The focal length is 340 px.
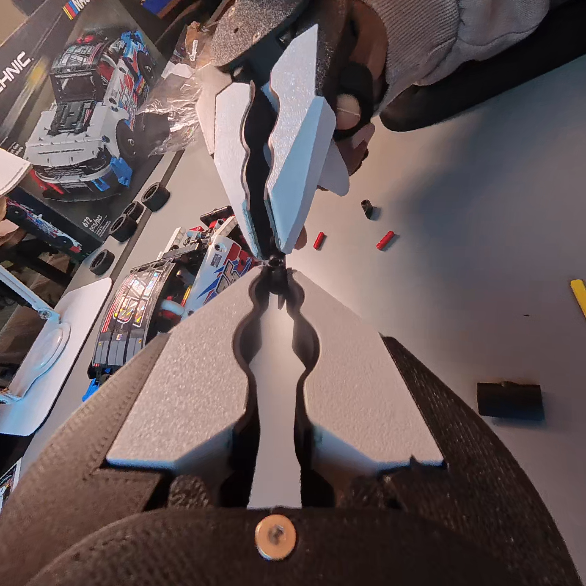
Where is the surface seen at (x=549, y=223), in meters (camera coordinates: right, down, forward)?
(0.141, -0.037, 0.197)

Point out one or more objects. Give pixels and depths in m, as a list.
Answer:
- grey table [488, 205]: 0.224 m
- part-built race car [180, 293]: 0.275 m
- black block [510, 399]: 0.154 m
- booklet stand [48, 348]: 0.457 m
- yellow bar [585, 301]: 0.163 m

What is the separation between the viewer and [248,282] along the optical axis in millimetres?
120

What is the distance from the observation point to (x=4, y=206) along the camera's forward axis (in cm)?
44.1

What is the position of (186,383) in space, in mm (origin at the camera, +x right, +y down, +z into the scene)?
(-26, 22, 79)

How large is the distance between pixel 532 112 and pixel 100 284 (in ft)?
1.738

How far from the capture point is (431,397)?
3.08 inches

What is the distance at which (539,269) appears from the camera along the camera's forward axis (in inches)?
7.35

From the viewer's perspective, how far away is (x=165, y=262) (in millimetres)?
276

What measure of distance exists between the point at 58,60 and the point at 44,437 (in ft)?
1.860

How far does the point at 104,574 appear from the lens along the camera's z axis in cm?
4.4

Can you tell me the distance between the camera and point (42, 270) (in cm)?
187.3

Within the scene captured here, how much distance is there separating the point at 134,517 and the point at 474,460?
6.1 centimetres

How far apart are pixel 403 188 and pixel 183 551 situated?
0.900ft

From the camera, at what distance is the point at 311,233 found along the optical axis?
30.4cm
